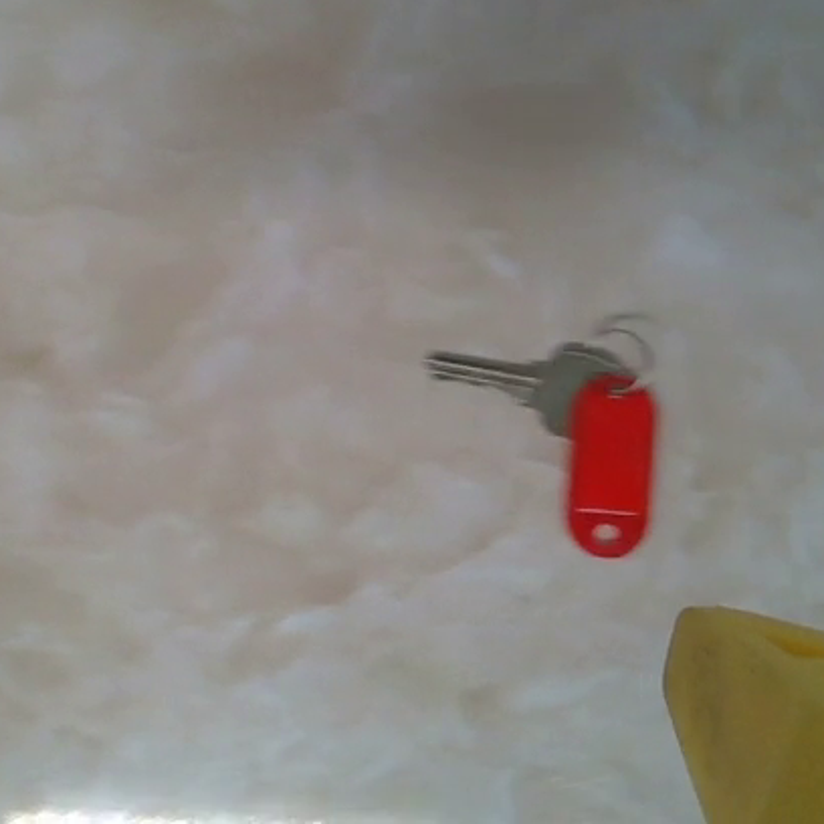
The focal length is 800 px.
the red-tagged key near column 600, row 441 lateral displacement:
81 mm right.
camera range to the red-tagged key near column 600, row 441:
213 mm.
